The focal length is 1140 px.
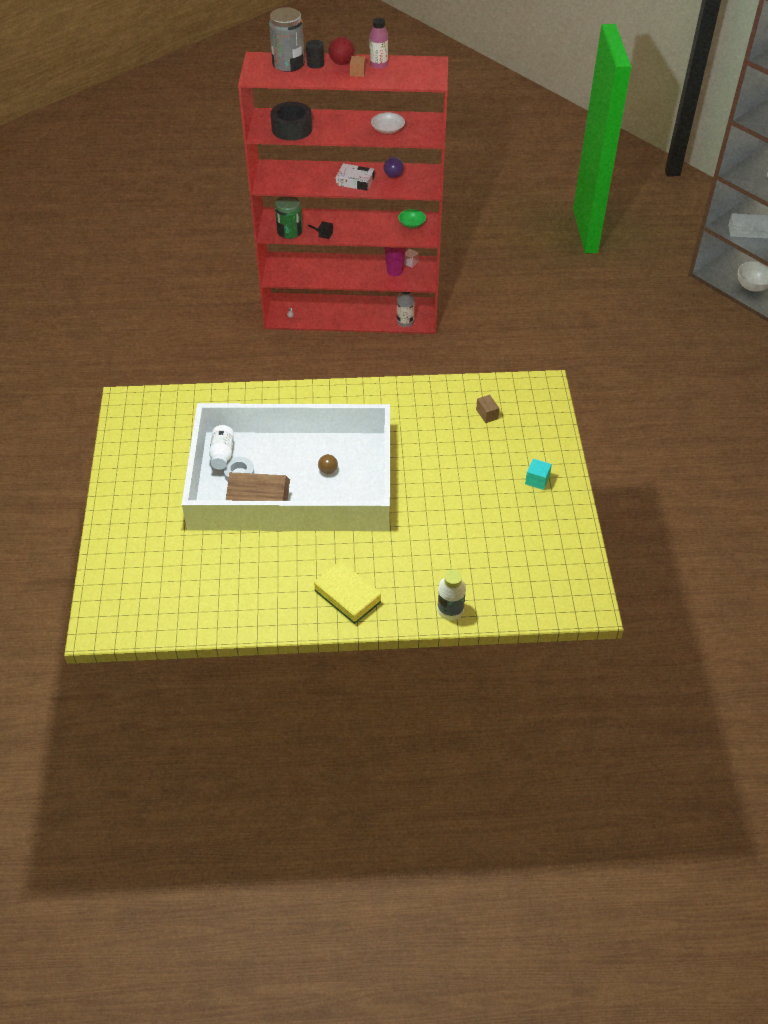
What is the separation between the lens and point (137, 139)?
416.3cm

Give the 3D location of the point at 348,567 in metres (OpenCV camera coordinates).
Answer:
(-0.064, 0.100, 2.045)

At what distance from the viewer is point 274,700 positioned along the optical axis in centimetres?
267.5

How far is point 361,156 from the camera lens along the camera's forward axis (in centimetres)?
409.5

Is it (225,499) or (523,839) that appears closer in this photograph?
(225,499)

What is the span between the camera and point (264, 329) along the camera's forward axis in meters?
3.503

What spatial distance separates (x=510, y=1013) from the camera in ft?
7.317

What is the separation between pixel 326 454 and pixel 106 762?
3.043ft

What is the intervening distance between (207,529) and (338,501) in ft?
0.846

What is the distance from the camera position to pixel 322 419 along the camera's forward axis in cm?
226.2

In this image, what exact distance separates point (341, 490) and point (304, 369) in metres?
1.264

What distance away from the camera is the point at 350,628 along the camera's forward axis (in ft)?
6.549

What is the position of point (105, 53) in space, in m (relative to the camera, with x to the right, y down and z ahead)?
(-1.065, -1.753, 4.350)

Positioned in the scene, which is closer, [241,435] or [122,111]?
[241,435]

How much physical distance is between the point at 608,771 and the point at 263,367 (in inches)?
61.95

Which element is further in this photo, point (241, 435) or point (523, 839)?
point (523, 839)

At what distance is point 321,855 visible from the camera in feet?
7.987
